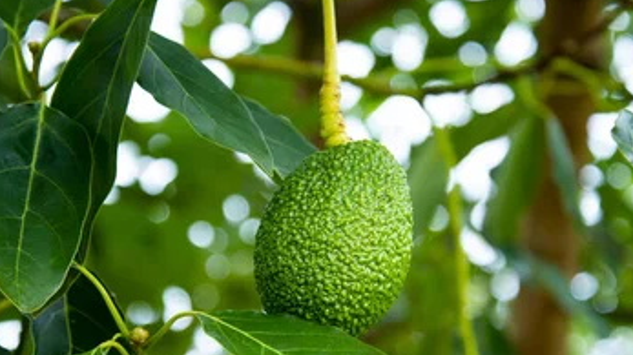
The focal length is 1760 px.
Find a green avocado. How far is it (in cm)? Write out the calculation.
Pixel: (336, 239)
Opposite edges: (307, 319), (373, 142)
Size in the image = √((373 - 307)² + (319 - 142)²) = 189 px
Real size ≈ 8.9 cm
Distance from the camera = focal length × real size / size in the image = 1760 × 8.9 / 189 = 82.9 cm
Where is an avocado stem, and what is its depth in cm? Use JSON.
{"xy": [329, 20], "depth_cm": 84.6}
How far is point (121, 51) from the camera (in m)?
0.807
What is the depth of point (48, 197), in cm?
80.6
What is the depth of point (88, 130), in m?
0.831
